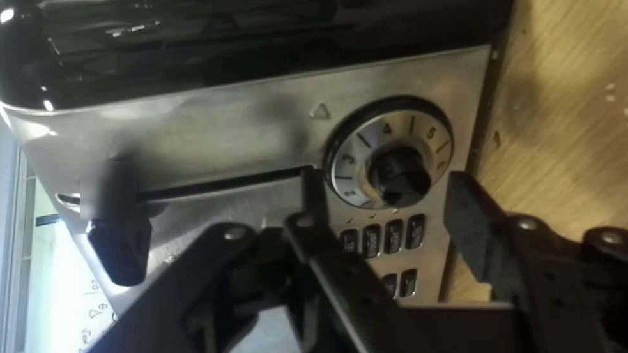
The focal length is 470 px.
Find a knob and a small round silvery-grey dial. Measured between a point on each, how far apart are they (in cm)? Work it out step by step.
Knob: at (398, 176), depth ≈ 15.9 cm
Small round silvery-grey dial: at (390, 149), depth ≈ 16.3 cm
Gap across the image ≈ 0.9 cm
Depth gap = 16.3 − 15.9 = 0.4 cm
Distance = √(gap across the image² + depth gap²) = √(0.9² + 0.4²) = 1.0 cm
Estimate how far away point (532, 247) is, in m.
0.110
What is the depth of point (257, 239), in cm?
12.2
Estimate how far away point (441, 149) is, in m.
0.169
